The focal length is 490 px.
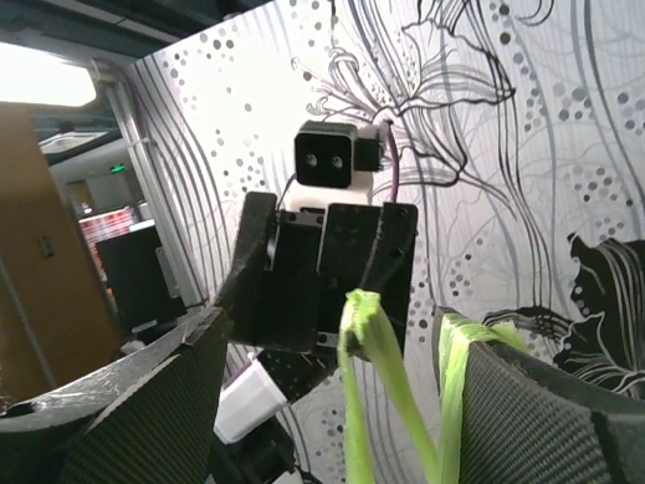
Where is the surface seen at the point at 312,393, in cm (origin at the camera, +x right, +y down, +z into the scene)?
(-1.9, 28.4, 89.9)

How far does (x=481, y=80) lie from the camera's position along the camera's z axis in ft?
2.33

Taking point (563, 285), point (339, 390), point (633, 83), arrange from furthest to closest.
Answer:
point (339, 390) → point (563, 285) → point (633, 83)

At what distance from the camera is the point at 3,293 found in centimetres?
335.4

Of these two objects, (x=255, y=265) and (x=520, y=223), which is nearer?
(x=255, y=265)

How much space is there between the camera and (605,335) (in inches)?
29.97

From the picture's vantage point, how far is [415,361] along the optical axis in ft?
2.76

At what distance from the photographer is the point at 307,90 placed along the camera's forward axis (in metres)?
0.77

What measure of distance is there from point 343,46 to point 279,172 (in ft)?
0.72

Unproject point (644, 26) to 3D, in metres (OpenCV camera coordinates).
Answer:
(0.434, -0.290, 0.647)

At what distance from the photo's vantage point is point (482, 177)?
742mm

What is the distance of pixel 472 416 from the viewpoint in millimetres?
102

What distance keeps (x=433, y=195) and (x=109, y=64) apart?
1.867 ft

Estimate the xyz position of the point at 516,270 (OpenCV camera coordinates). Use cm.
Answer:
(31.0, 4.6, 76.6)

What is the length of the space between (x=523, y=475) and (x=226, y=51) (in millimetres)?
806

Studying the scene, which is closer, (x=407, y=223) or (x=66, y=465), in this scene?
(x=66, y=465)

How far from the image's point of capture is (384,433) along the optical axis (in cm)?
89.0

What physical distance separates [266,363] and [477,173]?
46.1 centimetres

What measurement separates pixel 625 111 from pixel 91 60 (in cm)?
77.8

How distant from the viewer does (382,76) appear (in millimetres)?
739

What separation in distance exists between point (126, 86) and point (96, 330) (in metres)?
3.60

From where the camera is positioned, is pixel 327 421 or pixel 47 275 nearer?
pixel 327 421

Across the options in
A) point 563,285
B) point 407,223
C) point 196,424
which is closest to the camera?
point 196,424
